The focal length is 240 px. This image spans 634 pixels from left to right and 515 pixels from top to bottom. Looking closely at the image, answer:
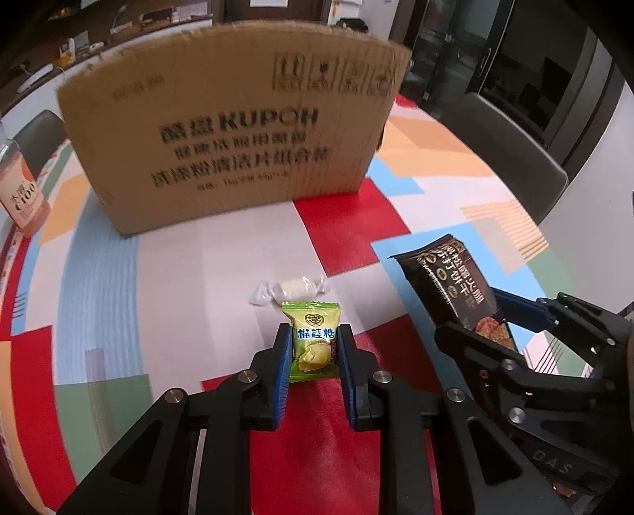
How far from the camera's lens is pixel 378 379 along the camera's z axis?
7.7cm

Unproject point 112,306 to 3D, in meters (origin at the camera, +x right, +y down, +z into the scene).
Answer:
(-0.156, 0.028, 0.139)

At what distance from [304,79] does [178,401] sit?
0.554ft

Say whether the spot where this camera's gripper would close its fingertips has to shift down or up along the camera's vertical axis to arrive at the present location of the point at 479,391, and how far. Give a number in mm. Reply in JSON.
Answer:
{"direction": "down", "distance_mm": 25}

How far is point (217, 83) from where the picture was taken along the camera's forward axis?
0.098 m

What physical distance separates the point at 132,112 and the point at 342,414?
221 mm

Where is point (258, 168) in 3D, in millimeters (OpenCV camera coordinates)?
(-42, -75, 167)

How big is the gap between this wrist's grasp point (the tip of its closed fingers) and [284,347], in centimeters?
3.4

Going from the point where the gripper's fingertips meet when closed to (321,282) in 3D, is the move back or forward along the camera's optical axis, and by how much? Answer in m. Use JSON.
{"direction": "forward", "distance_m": 0.041}

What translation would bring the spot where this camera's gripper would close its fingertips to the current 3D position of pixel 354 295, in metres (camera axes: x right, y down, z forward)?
(0.029, -0.016, 0.044)

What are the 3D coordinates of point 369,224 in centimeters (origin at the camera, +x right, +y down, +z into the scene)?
(5.0, -4.1, 21.4)

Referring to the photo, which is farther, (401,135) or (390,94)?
(401,135)

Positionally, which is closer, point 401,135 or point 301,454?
point 301,454

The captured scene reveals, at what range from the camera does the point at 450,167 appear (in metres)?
0.312

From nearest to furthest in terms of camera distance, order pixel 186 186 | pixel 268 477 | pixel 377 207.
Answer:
pixel 268 477 → pixel 186 186 → pixel 377 207

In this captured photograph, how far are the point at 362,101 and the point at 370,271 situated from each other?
12.9cm

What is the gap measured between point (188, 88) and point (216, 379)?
6.78 inches

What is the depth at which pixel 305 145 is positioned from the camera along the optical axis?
162 millimetres

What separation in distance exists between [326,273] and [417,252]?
7.1 cm

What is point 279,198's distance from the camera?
0.670 ft

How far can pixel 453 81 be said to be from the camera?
98.7cm

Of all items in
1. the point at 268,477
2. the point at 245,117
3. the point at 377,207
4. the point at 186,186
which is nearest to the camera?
the point at 268,477

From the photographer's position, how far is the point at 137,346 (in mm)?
130

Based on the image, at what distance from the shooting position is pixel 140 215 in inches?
6.18

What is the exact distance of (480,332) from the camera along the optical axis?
113mm

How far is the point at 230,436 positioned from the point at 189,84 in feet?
0.520
